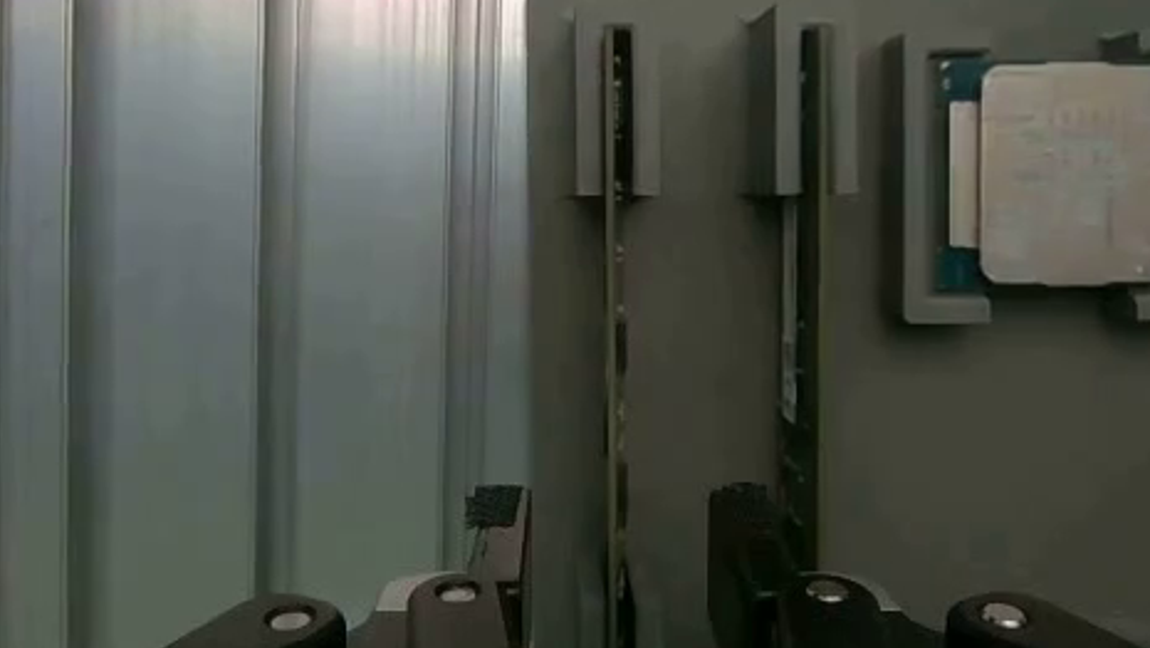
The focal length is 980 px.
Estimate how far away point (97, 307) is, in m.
0.203
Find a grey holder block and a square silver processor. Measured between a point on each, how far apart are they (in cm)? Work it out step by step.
Grey holder block: at (923, 144), depth ≈ 19.0 cm
Square silver processor: at (1081, 137), depth ≈ 18.8 cm
Offset in the image plane ≈ 3.0 cm
Depth offset = 19.0 − 18.8 = 0.2 cm
Straight-line distance = √(offset in the image plane² + depth offset²) = √(3.0² + 0.2²) = 3.0 cm
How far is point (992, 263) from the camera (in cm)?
18.8
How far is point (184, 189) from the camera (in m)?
0.203
